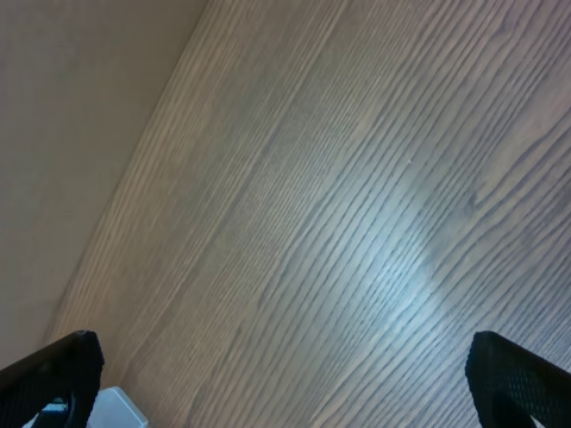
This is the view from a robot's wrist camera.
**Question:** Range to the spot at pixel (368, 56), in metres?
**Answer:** Roughly 0.381 metres from the viewpoint.

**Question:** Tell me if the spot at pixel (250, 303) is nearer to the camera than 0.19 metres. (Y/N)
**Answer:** N

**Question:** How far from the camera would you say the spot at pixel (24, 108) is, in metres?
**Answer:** Somewhere near 0.369 metres.

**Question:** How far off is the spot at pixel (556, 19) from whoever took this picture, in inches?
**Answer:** About 12.5 inches from the camera.

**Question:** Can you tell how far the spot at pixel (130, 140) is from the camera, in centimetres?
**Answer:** About 49.3 centimetres.

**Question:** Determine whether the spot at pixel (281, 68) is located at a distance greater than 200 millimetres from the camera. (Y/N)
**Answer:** Y

